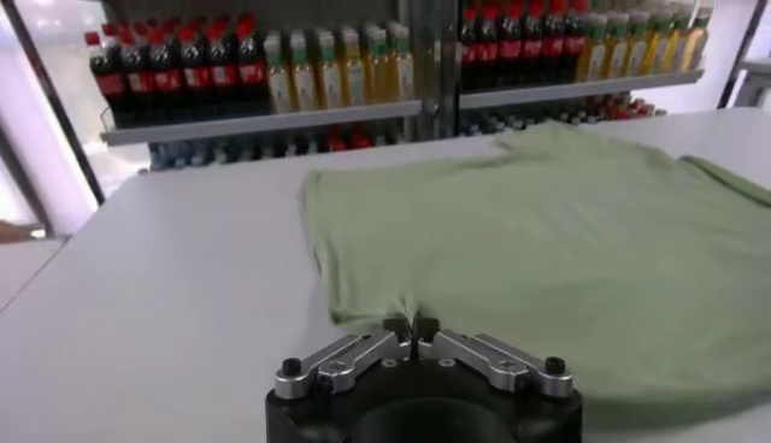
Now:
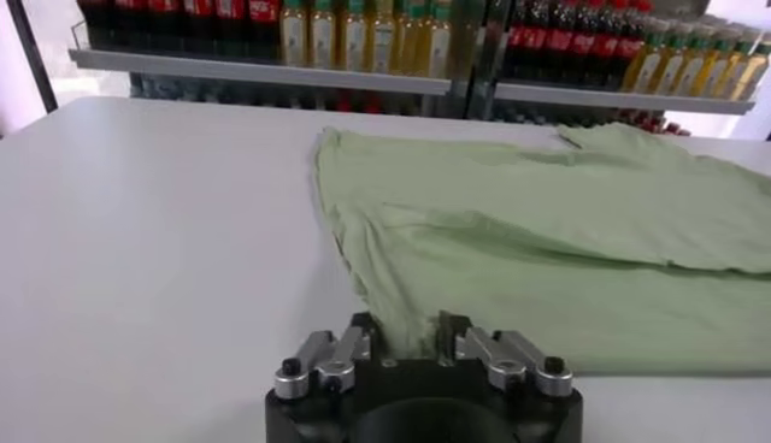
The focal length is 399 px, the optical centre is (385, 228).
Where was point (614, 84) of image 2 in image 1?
[569, 78]
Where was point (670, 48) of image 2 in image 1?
[613, 37]
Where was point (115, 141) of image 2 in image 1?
[161, 207]
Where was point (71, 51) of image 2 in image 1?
[102, 134]
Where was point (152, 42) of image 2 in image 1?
[165, 115]
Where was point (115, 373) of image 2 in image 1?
[197, 344]
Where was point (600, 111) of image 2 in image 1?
[566, 101]
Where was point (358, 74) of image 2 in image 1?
[339, 110]
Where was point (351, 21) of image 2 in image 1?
[326, 67]
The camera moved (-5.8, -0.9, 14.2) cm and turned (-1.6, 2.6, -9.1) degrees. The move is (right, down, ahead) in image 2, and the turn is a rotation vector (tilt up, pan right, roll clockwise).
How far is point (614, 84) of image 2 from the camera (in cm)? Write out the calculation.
In image 1: (569, 78)
Lens distortion: small
Corrected for the turn = (569, 78) rotated by (1.6, -2.6, 9.1) degrees = (571, 98)
Parallax in x = 571 - 614 = -43 px
Pixels from centre = 571 - 385 = 186 px
Depth = (focal length × move right - pixels from centre × move ahead) / parallax = (399 × (-5.8) - 186 × 14.2) / (-43) = (-2314.2 - 2641.2) / (-43) = -4955.4 / (-43) = 115.2 cm
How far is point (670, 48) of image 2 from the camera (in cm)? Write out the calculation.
In image 1: (613, 37)
Lens distortion: small
Corrected for the turn = (613, 37) rotated by (1.6, -2.6, 9.1) degrees = (620, 65)
Parallax in x = 620 - 670 = -50 px
Pixels from centre = 620 - 385 = 235 px
Depth = (focal length × move right - pixels from centre × move ahead) / parallax = (399 × (-5.8) - 235 × 14.2) / (-50) = (-2314.2 - 3337) / (-50) = -5651.2 / (-50) = 113.0 cm
